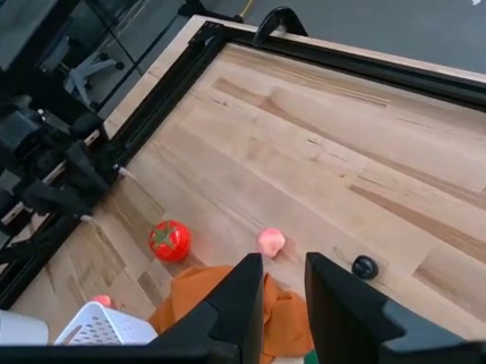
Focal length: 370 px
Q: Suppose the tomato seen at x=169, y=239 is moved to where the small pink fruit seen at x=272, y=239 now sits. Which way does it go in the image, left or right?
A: right
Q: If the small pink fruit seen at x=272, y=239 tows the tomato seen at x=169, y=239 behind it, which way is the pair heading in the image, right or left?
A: right
